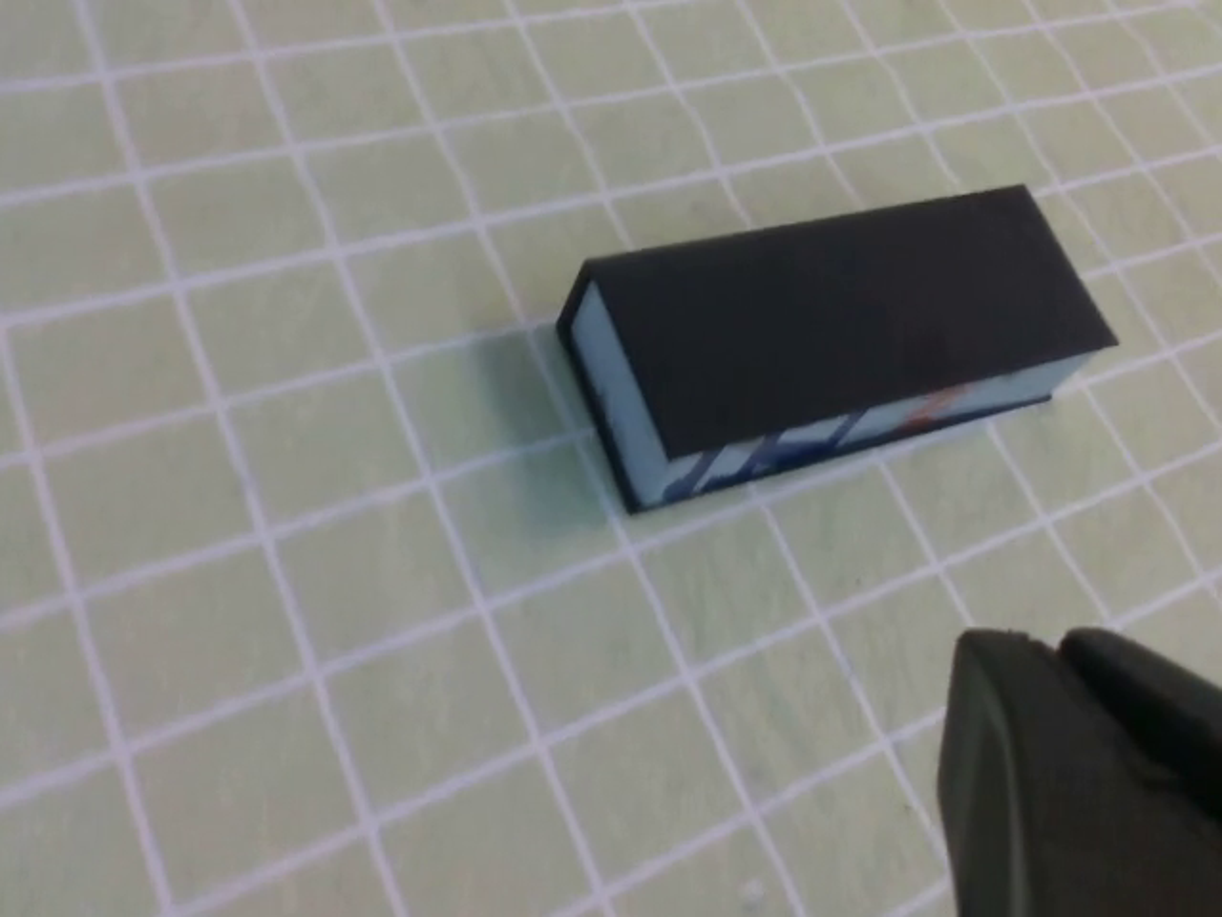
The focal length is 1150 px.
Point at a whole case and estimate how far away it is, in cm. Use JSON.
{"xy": [831, 344], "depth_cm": 34.3}
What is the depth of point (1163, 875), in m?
0.075
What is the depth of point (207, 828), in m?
0.298
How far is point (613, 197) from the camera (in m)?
0.395
